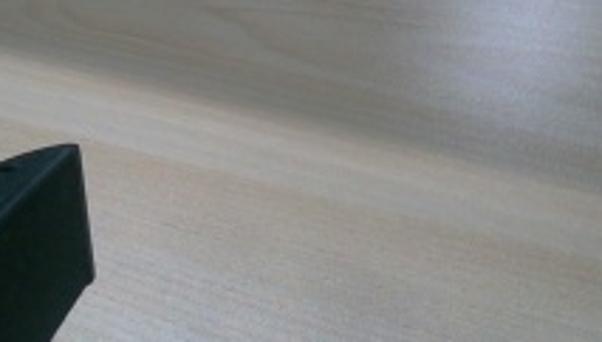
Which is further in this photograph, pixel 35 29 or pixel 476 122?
pixel 35 29

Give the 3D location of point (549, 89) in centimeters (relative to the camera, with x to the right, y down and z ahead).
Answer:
(10.0, -3.3, 24.2)

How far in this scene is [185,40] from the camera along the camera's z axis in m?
0.30

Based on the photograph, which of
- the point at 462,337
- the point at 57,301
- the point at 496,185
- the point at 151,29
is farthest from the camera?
the point at 151,29

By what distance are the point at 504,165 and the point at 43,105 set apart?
0.20 m

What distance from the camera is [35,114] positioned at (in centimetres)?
27.4

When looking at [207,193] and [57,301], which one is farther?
[207,193]

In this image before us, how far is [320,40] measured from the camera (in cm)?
28.2

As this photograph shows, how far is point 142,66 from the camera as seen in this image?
0.29m

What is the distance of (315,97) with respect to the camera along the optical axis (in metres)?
0.26

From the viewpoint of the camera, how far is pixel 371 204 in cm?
21.7

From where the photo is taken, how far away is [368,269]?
200mm

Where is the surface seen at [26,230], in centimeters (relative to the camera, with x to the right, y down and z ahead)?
(-3.5, 0.7, 7.9)

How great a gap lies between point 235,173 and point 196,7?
0.398ft

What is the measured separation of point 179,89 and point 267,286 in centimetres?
11.1

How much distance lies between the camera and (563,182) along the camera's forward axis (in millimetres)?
211

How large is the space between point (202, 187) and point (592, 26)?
0.18 meters

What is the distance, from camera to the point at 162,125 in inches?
10.14

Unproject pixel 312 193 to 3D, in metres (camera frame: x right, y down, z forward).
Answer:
(0.004, 0.008, 0.224)

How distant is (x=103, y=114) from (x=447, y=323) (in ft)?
0.56

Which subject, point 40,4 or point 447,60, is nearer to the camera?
point 447,60

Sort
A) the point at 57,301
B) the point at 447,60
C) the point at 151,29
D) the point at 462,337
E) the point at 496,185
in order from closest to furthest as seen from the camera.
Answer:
the point at 57,301
the point at 462,337
the point at 496,185
the point at 447,60
the point at 151,29

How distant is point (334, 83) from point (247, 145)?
1.89 inches
